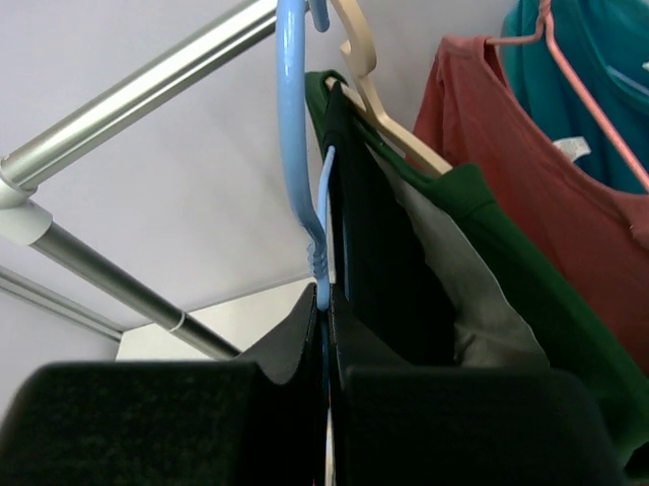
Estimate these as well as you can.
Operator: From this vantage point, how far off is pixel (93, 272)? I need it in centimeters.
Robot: approximately 27 centimeters
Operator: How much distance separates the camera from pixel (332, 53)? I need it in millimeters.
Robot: approximately 468 millimeters
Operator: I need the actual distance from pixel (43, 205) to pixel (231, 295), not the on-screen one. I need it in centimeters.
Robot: approximately 38 centimeters
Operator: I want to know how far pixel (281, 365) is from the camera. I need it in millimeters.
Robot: approximately 80 millimeters
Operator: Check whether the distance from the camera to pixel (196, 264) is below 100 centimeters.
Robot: yes
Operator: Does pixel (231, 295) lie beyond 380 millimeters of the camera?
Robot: yes
